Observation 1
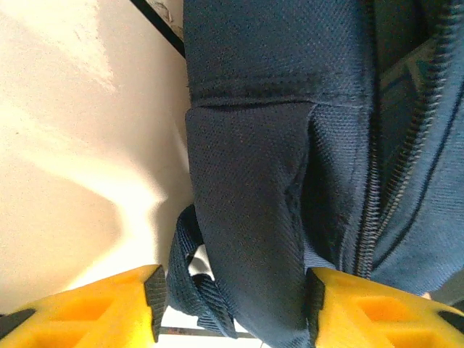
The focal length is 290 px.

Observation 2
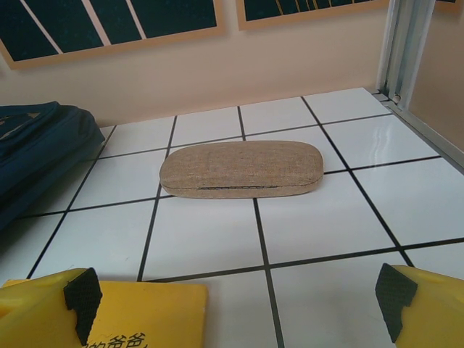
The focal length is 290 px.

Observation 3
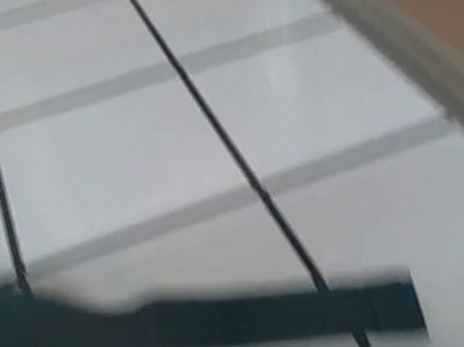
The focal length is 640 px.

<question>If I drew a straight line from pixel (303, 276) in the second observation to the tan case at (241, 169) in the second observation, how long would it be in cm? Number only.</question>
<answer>11.3</answer>
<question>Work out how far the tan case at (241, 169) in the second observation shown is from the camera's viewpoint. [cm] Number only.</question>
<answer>27.4</answer>
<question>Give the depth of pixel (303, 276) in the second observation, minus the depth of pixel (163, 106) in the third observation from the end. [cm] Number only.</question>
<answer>10.6</answer>
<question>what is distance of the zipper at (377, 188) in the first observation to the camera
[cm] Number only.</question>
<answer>7.7</answer>
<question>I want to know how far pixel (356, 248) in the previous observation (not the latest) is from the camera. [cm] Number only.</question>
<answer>21.8</answer>
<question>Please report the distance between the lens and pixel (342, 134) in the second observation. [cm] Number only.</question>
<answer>34.6</answer>
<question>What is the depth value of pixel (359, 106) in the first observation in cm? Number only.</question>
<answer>6.7</answer>
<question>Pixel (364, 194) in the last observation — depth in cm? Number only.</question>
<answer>25.6</answer>
